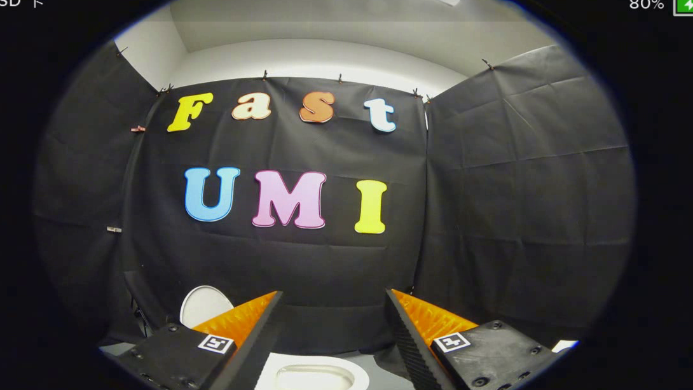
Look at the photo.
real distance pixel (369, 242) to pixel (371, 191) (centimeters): 31.2
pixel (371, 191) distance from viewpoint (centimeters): 109.6
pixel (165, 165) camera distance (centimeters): 84.9
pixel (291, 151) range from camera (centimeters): 104.6
